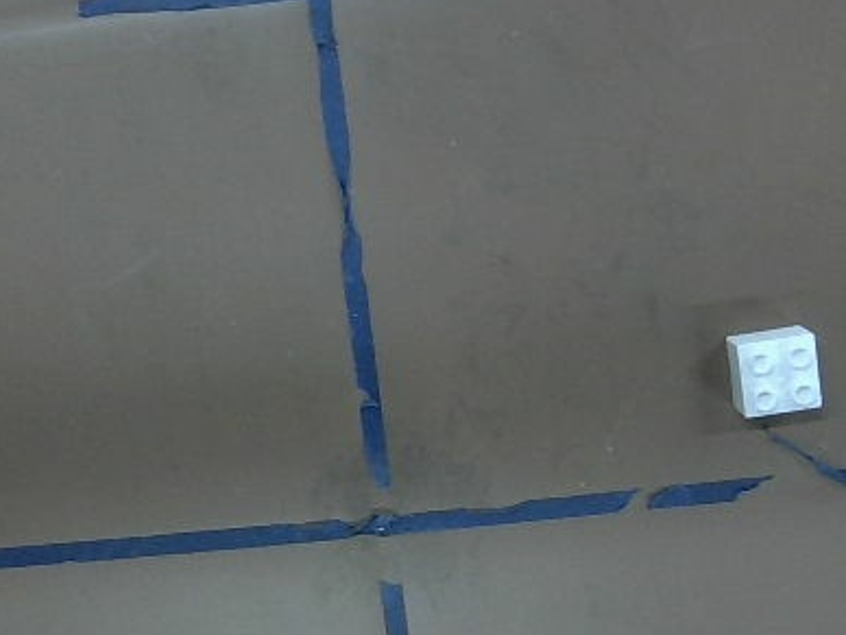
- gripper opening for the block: 3.4 cm
